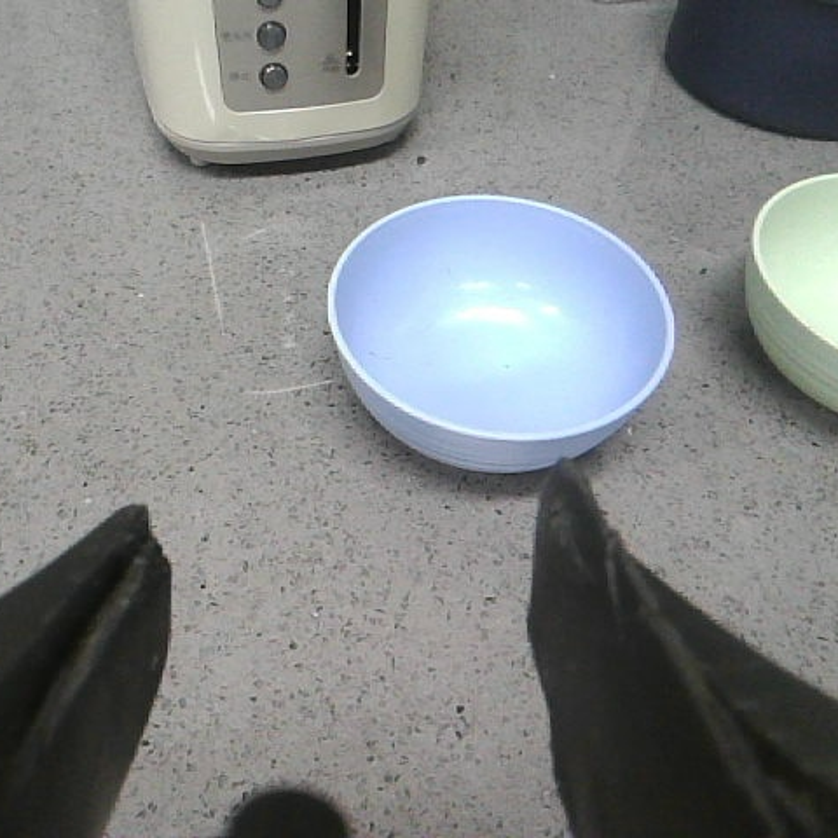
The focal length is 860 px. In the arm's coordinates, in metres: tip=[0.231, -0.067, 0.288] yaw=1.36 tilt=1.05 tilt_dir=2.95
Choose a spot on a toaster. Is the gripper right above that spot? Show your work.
Toaster: at (248, 79)
Going straight down, the gripper lands: below the image
Gap right in the image ≈ -0.059 m
Gap up in the image ≈ 0.334 m
Image right, in the arm's axes = (cos(yaw), sin(yaw)) = (cos(1.36), sin(1.36)) = (0.209, 0.978)
Image up, in the arm's axes = (-sin(yaw), cos(yaw)) = (-0.978, 0.209)
Move = gap right × image right + gap up × image up = -0.059 × (0.209, 0.978) + 0.334 × (-0.978, 0.209) = (-0.339, 0.012) m
Goal = tip + move = (0.231, -0.067) + (-0.339, 0.012) = (-0.108, -0.055) m
Distance to move = √((-0.339)² + 0.012²) = 0.339 m
Lined up (within 0.02 m)? 0.339 ≥ 0.02, so no
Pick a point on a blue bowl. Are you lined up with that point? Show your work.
Blue bowl: at (503, 330)
Going straight down, the gripper lands: below the image
Gap right in the image ≈ 0.061 m
Gap up in the image ≈ 0.217 m
Image right, in the arm's axes = (cos(yaw), sin(yaw)) = (cos(1.36), sin(1.36)) = (0.209, 0.978)
Image up, in the arm's axes = (-sin(yaw), cos(yaw)) = (-0.978, 0.209)
Move = gap right × image right + gap up × image up = 0.061 × (0.209, 0.978) + 0.217 × (-0.978, 0.209) = (-0.199, 0.105) m
Goal = tip + move = (0.231, -0.067) + (-0.199, 0.105) = (0.032, 0.038) m
Distance to move = √((-0.199)² + 0.105²) = 0.225 m
Lined up (within 0.02 m)? 0.225 ≥ 0.02, so no
